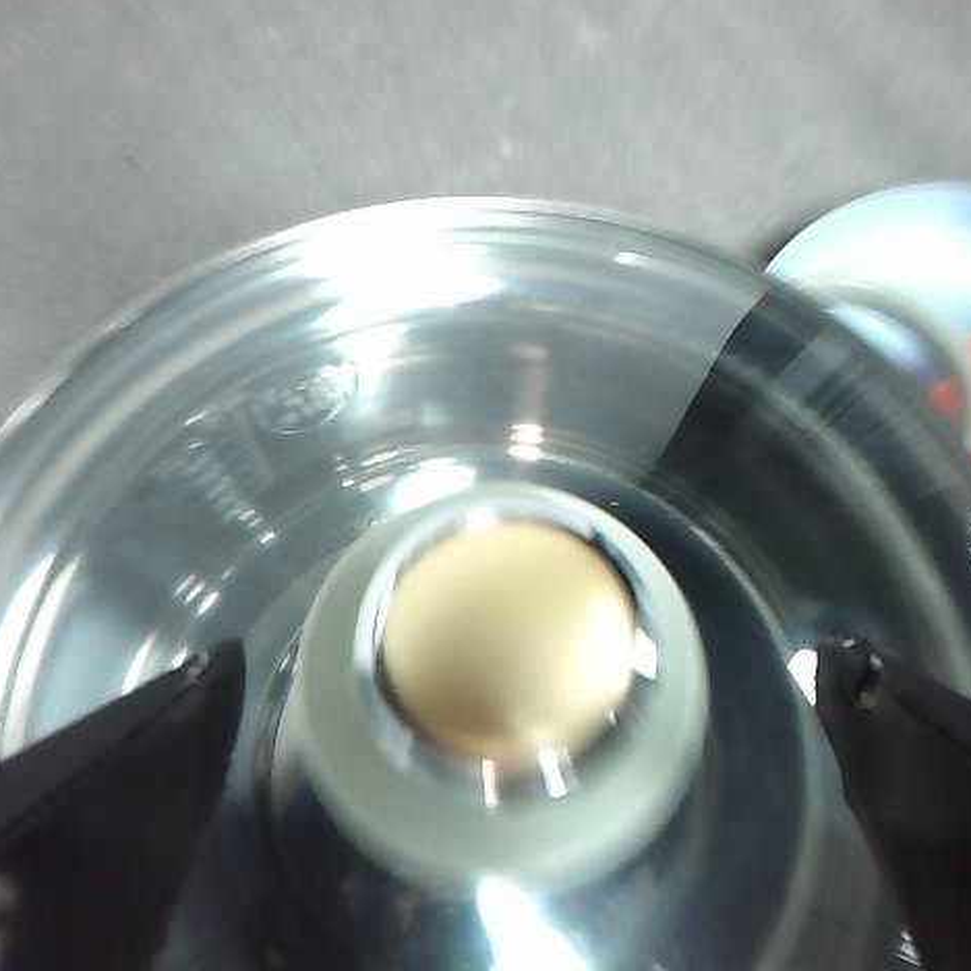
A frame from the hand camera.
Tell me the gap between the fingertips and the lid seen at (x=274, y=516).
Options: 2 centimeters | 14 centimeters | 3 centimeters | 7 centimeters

14 centimeters

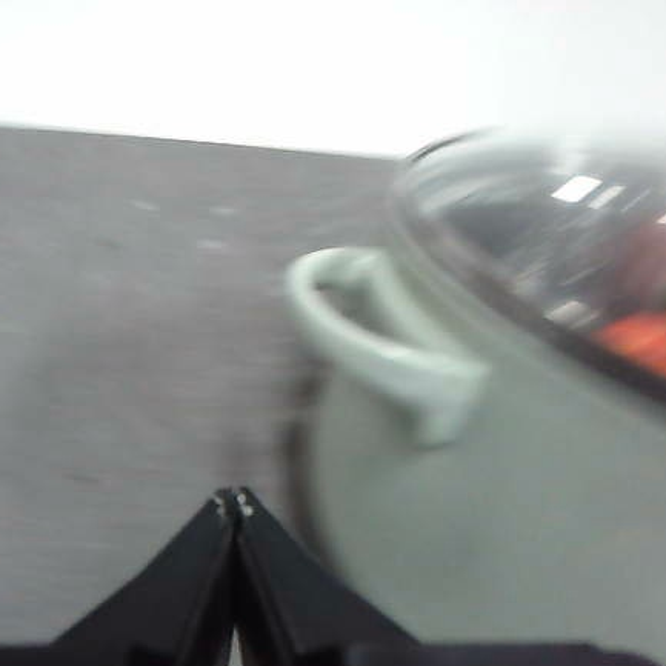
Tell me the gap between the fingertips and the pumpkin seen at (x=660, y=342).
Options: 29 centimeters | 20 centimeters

20 centimeters

